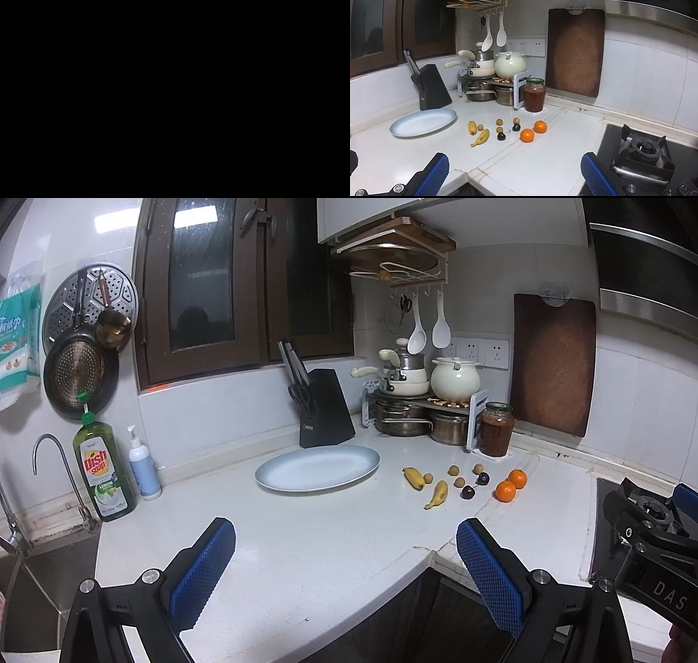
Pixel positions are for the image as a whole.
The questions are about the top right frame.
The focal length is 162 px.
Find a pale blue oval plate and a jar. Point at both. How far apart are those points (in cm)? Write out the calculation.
Pale blue oval plate: pixel (424, 122), depth ≈ 63.3 cm
Jar: pixel (534, 95), depth ≈ 70.8 cm
Offset across the image ≈ 50.4 cm
Depth offset = 70.8 - 63.3 = 7.5 cm
Distance = √(offset across the image² + depth offset²) = √(50.4² + 7.5²) = 51.0 cm
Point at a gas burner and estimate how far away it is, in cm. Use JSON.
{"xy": [643, 152], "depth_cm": 36.6}
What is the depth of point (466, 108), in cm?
78.6
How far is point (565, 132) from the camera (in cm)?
57.7
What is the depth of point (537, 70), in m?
0.835
